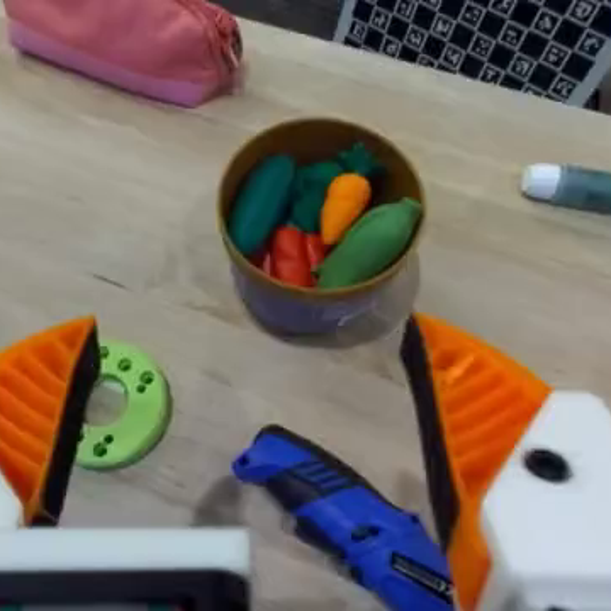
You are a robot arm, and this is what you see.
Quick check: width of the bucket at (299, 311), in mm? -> approx. 137 mm
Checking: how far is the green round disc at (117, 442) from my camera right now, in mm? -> approx. 419 mm
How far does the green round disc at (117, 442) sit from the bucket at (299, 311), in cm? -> approx. 15.1 cm
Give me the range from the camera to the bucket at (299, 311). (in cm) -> approx. 40.9 cm
